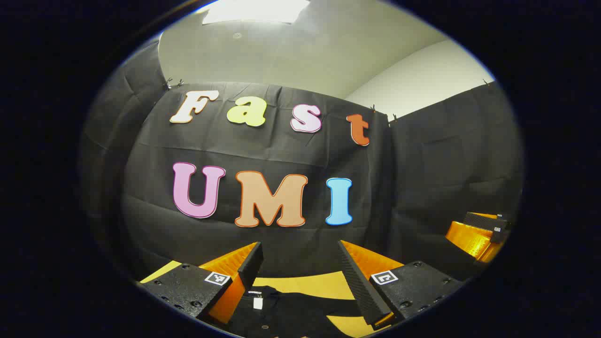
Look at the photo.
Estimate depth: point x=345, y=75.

1675 millimeters

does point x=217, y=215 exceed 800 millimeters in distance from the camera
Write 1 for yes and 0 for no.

0

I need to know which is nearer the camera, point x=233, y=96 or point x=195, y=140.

point x=195, y=140

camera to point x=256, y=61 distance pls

1407 millimeters

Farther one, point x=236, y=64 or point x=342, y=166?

point x=236, y=64

